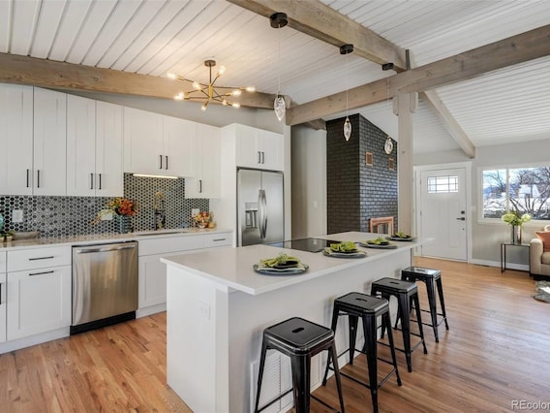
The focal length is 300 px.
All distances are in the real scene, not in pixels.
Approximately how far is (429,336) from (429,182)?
16.2 ft

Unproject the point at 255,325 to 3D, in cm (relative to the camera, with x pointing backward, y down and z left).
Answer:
(-175, 70, 12)

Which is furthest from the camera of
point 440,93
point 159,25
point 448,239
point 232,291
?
point 448,239

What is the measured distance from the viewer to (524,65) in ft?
12.4

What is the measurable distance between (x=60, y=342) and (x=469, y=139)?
7.23m

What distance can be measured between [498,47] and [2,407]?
206 inches

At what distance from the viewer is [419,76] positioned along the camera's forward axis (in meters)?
3.68

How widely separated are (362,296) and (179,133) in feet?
10.2

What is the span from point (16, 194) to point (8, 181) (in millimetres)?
136

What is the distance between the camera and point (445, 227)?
6746mm

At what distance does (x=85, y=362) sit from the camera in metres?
2.38

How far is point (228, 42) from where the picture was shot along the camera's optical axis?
2.95m

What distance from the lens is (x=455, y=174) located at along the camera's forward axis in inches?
260

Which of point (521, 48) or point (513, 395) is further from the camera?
point (521, 48)

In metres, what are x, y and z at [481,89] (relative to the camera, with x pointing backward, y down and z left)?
(-4.39, -1.69, -2.98)

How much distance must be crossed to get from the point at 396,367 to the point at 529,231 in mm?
5350

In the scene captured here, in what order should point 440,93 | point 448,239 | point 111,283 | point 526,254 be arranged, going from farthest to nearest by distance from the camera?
point 448,239 → point 526,254 → point 440,93 → point 111,283

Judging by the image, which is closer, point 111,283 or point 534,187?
point 111,283

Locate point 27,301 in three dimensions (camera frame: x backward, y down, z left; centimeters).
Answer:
(-258, 85, 223)

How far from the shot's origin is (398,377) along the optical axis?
2.17 meters

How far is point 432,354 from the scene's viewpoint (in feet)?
8.63

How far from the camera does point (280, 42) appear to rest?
122 inches

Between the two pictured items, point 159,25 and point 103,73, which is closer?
point 159,25
